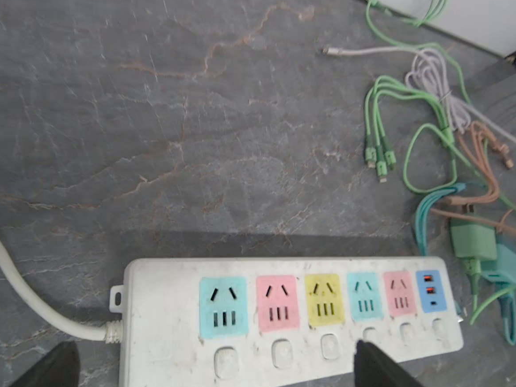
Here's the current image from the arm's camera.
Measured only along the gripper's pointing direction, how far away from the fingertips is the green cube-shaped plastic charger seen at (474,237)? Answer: 0.21m
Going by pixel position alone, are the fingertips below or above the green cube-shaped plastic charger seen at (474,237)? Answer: below
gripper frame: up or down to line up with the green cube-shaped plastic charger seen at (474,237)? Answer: down
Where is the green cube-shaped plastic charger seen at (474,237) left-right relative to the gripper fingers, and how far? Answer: right by 0.29m
